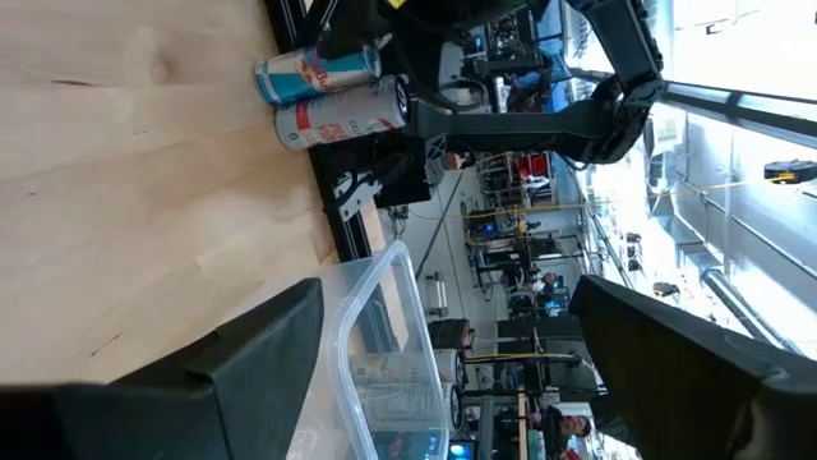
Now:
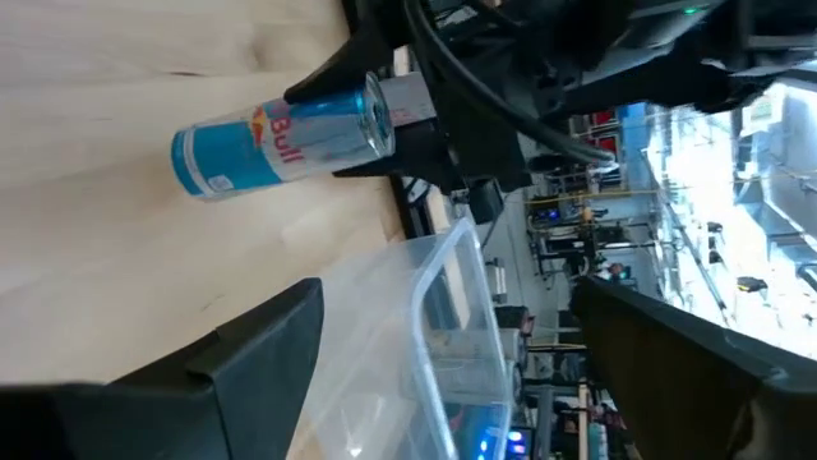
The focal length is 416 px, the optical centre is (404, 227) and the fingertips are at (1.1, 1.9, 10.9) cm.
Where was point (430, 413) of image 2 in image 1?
[359, 449]
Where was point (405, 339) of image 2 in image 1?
[332, 373]
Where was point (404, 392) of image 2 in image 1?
[338, 423]
